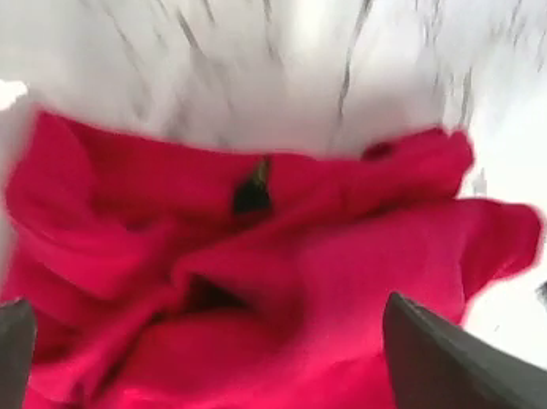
Prompt: Compute the depth of pixel x=478, y=114 in camera coordinates.
1. 162 millimeters 2. 300 millimeters
Response: 2

Prompt: How far back from the lens is pixel x=114, y=3?
1. 103 millimeters 2. 163 millimeters
Response: 2

Prompt: Along the viewing direction, how far away is pixel x=414, y=187?
1. 450 millimeters 2. 246 millimeters
Response: 2

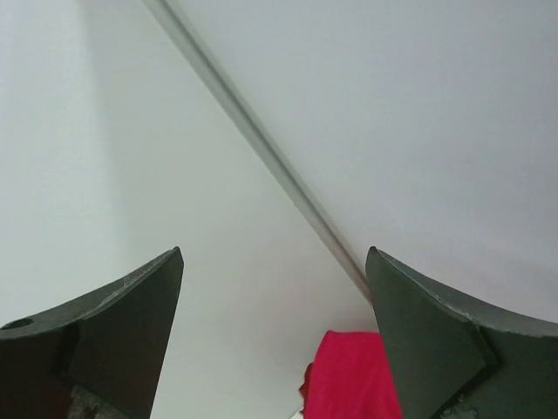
Prompt: Compute the depth of pixel x=285, y=85 in camera coordinates.
1. 1202 millimeters 2. 412 millimeters 3. 704 millimeters
Response: 2

Prompt: How far back from the lens is pixel x=548, y=224?
1. 546 millimeters 2. 256 millimeters
Response: 2

Prompt: Along the viewing direction, how far away is pixel x=530, y=90?
1. 139 millimeters 2. 93 millimeters 3. 206 millimeters
Response: 3

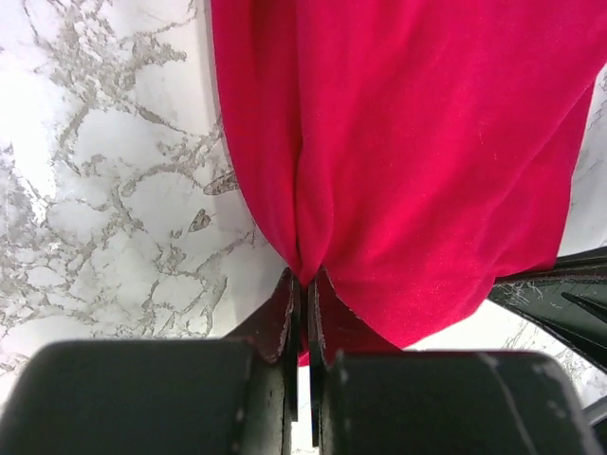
Prompt: Compute the depth of pixel x=390, y=314 in camera coordinates.
1. 155 millimeters 2. 221 millimeters
Response: 1

Prompt: How far back from the lens is pixel x=376, y=284?
1. 150 millimeters 2. 319 millimeters
Response: 1

Prompt: Along the viewing direction, how far away is pixel x=359, y=217?
1. 141 millimeters 2. 92 millimeters
Response: 1

